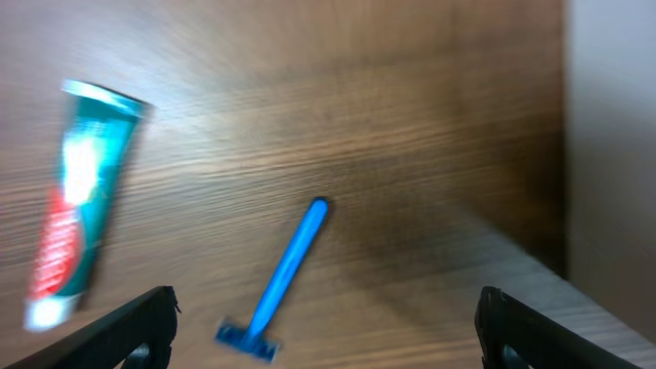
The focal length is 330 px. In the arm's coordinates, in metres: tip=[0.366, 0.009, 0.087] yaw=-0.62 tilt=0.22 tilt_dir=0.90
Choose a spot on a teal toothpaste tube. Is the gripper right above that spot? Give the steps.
Teal toothpaste tube: pixel (108, 113)
Spot straight below the gripper: (325, 206)
Gap right in the image ≈ -0.113 m
Gap up in the image ≈ 0.050 m
Image right, in the arm's axes = (cos(yaw), sin(yaw)) = (cos(-0.62), sin(-0.62)) = (0.814, -0.581)
Image up, in the arm's axes = (-sin(yaw), cos(yaw)) = (0.581, 0.814)
Move = gap right * image right + gap up * image up = -0.113 * (0.814, -0.581) + 0.050 * (0.581, 0.814) = (-0.063, 0.106) m
Goal = tip + move = (0.366, 0.009) + (-0.063, 0.106) = (0.303, 0.115) m
Distance to move = sqrt((-0.063)^2 + 0.106^2) = 0.123 m
Lined up (within 0.02 m)? 0.123 >= 0.02, so no
